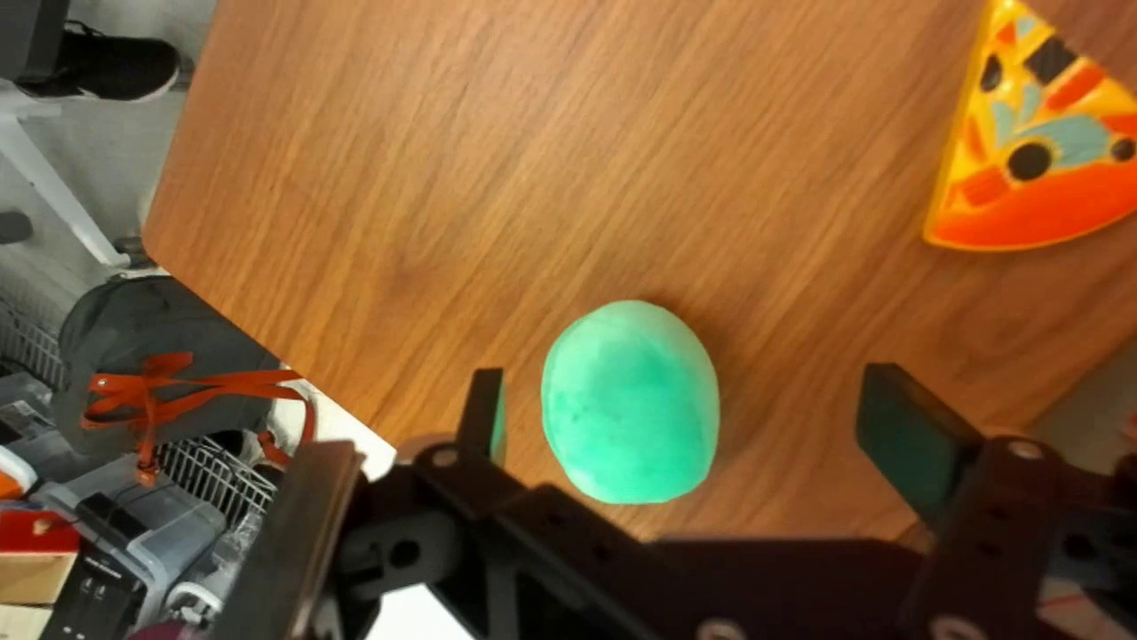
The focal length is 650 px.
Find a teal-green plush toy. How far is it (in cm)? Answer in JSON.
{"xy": [629, 383], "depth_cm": 21.2}
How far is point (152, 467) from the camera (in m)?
0.881
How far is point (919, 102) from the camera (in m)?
0.208
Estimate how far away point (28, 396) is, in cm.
116.3
